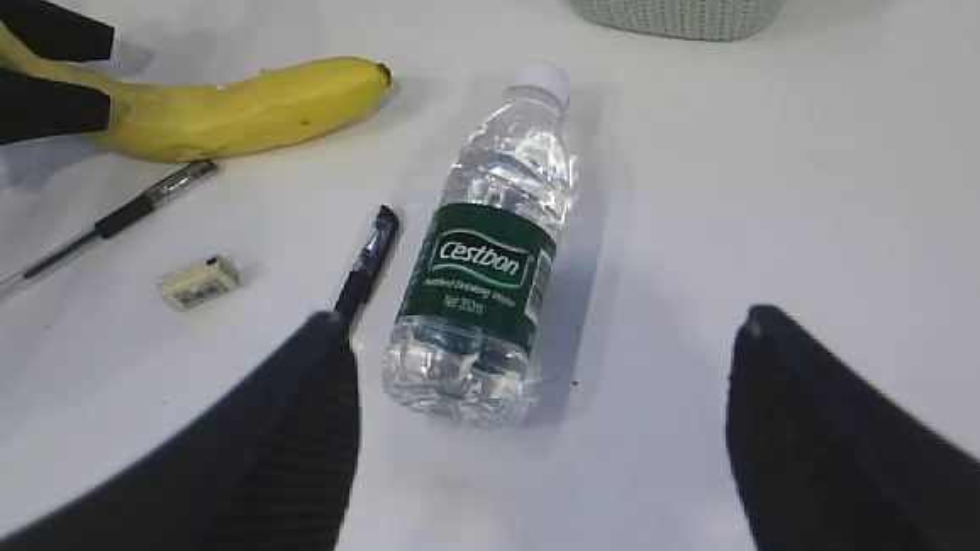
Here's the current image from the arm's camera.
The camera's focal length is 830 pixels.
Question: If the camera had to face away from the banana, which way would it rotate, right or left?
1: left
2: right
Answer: 2

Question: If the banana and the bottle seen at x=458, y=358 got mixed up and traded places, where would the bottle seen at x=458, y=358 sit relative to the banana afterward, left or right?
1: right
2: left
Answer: 2

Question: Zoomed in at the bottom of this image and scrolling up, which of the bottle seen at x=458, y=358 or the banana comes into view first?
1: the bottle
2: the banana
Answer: 1

